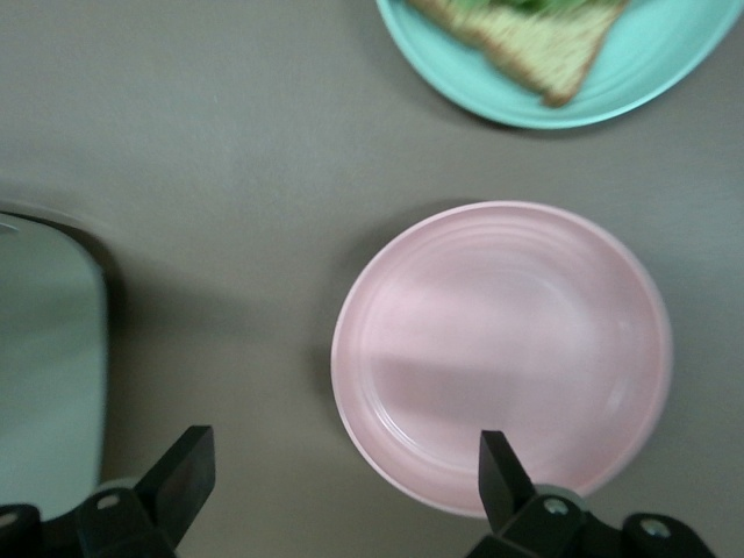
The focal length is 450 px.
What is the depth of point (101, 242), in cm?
28.7
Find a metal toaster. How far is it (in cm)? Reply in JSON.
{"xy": [45, 360], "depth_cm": 23.4}
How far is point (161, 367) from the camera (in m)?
0.302
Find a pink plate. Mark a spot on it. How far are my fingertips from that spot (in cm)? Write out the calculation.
Where the fingertips would meet: at (347, 454), depth ~ 16.4 cm
Pink plate: at (501, 356), depth ~ 29.1 cm
Forward = object depth - fingertip depth = 29.1 - 16.4 = 12.7 cm
Right of the fingertips ~ 9.2 cm
Down from the fingertips ~ -1.6 cm
Distance = sqrt(forward**2 + right**2 + down**2) = sqrt(12.7**2 + 9.2**2 + (-1.6)**2) = 15.8 cm
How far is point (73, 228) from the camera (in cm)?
28.6
